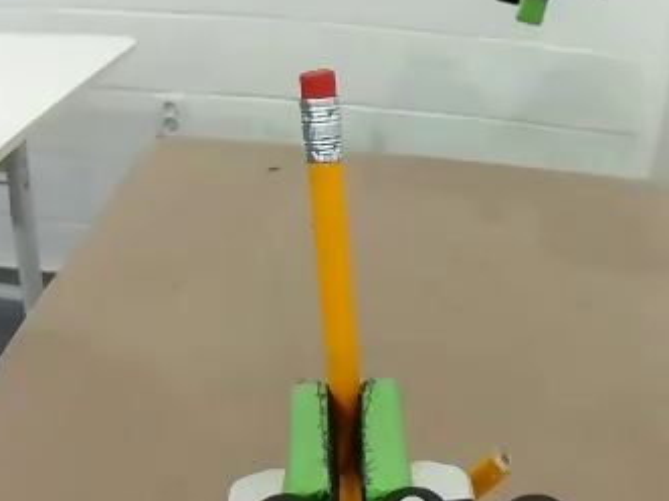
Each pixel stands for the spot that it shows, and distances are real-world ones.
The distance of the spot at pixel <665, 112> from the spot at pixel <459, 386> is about 1.46m.
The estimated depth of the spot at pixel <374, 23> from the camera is 1.62m.
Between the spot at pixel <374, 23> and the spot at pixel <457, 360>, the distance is 1.28m.
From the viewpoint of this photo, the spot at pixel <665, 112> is 1.65m away.
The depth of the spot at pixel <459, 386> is 0.46m.
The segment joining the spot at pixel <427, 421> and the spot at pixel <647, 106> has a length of 1.48m.
